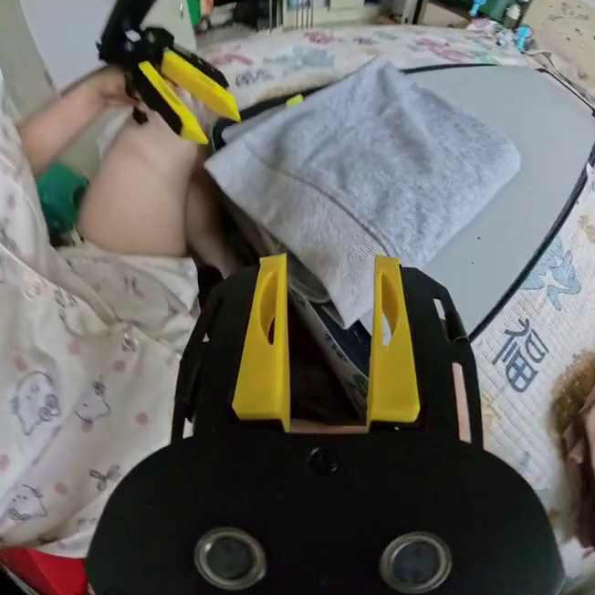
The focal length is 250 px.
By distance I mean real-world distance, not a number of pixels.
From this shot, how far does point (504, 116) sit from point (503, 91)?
19.0 cm

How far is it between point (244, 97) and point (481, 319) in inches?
20.73

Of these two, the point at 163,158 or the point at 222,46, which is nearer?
the point at 163,158

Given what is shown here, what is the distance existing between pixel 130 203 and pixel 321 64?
513mm

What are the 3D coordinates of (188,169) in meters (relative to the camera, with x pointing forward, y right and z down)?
(0.369, -0.184, -0.203)

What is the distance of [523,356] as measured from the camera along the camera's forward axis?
24.5 centimetres

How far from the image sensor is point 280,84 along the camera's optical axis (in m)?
0.393

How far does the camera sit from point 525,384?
23.6cm

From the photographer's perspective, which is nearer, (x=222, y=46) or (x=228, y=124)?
(x=228, y=124)

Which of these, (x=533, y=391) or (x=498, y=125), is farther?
(x=498, y=125)

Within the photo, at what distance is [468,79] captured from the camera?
41.7 cm

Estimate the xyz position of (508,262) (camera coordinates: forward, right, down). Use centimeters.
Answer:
(26.6, 28.1, -4.0)

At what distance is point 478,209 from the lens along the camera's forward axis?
287 millimetres

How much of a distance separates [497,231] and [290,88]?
1.471 ft

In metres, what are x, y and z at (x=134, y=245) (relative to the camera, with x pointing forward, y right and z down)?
(0.343, -0.248, -0.070)

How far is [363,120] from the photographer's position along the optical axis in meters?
0.329

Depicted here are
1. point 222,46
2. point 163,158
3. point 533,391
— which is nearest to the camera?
point 533,391

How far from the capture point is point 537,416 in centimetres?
22.0

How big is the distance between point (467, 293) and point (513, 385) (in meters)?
0.137

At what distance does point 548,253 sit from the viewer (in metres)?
0.270

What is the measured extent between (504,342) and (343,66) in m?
0.639

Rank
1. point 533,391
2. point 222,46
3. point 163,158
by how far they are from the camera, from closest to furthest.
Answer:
point 533,391 → point 163,158 → point 222,46

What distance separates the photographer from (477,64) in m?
0.489
